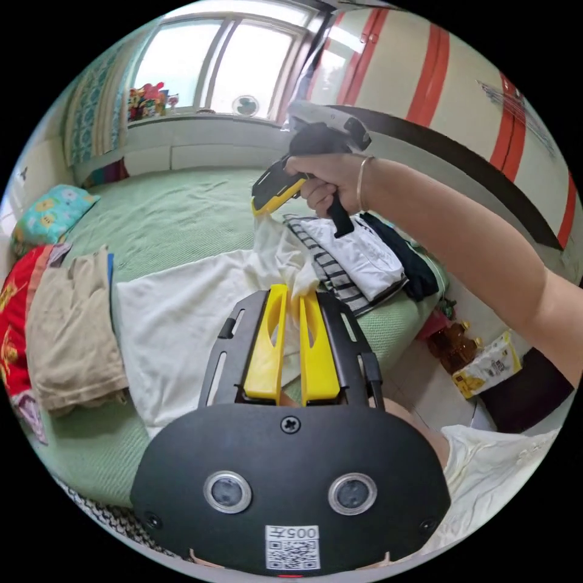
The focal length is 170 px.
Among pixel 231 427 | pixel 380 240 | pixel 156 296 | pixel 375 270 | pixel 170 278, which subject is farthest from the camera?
pixel 380 240

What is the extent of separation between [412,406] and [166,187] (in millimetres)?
2178

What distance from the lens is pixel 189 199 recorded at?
2.162 feet

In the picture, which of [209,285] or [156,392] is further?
[209,285]

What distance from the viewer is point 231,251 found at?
47.1 cm

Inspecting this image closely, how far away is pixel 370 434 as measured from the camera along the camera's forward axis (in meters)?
0.043

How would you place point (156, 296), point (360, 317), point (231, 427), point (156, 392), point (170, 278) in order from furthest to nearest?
point (360, 317) > point (170, 278) > point (156, 296) > point (156, 392) > point (231, 427)

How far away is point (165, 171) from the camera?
0.971m

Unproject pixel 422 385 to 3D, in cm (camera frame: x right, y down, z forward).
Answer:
(101.5, 71.6, 101.5)

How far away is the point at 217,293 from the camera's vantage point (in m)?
0.365

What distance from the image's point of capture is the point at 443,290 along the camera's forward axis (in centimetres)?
82.9

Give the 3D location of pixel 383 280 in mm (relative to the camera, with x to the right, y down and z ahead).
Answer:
(278, -48, 492)

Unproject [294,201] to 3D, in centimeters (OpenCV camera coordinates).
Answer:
(0.2, -53.6, 88.8)

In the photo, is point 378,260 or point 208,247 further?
point 378,260

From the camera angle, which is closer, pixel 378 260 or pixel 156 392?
pixel 156 392

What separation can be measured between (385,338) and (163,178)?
1606 millimetres

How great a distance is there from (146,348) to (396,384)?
1.343 m

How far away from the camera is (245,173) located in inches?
46.68

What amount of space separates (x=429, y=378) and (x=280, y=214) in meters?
1.641

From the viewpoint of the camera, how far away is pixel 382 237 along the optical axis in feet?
2.096

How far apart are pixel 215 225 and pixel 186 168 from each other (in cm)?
123.4

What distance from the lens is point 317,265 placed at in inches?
18.93

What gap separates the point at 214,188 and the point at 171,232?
1.828ft
